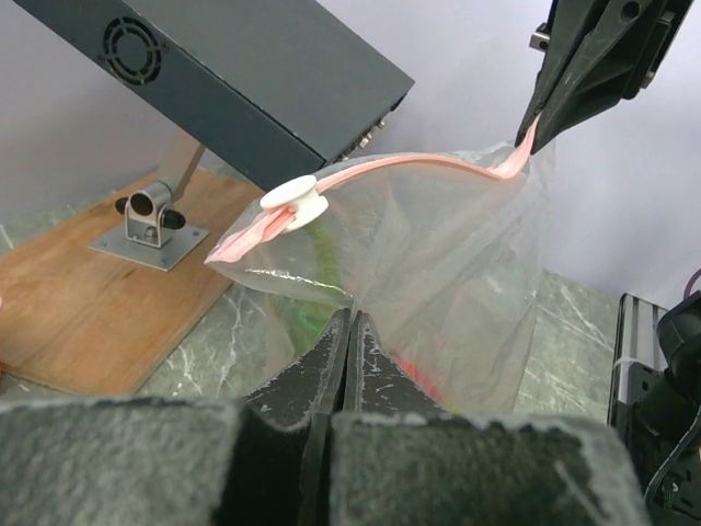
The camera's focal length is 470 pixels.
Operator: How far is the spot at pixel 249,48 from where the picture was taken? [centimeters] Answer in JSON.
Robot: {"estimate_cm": 34.0}
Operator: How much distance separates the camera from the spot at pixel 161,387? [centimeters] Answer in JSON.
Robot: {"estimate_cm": 42.5}
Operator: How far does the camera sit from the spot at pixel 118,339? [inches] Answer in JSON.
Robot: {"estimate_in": 17.6}
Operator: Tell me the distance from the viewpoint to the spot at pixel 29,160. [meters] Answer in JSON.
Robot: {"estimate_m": 0.583}
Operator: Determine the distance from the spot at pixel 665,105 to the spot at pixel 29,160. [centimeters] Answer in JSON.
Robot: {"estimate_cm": 80.9}
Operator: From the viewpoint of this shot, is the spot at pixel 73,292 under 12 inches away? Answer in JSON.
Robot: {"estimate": false}
